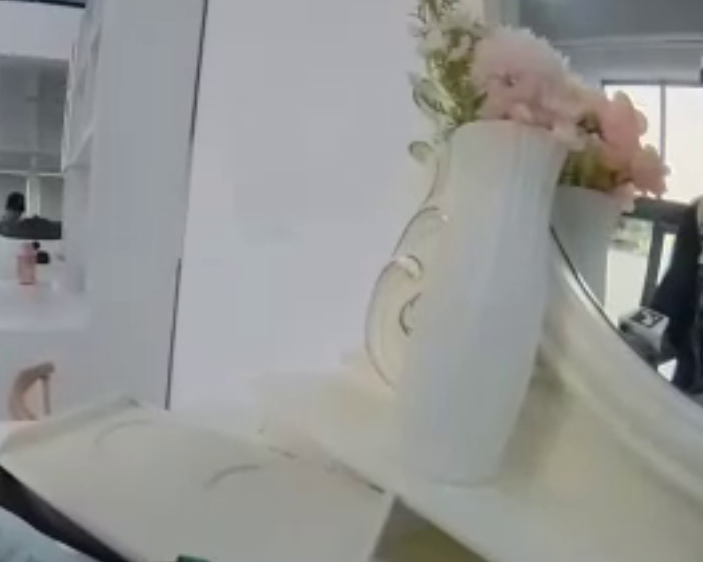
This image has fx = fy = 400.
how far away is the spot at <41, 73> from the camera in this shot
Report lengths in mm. 2227 mm.
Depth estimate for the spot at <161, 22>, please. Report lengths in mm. 886 mm.
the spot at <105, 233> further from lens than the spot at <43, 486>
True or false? True.
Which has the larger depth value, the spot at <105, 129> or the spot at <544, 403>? The spot at <105, 129>.
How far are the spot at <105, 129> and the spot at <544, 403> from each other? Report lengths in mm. 977 mm.
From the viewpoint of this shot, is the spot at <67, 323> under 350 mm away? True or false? False.
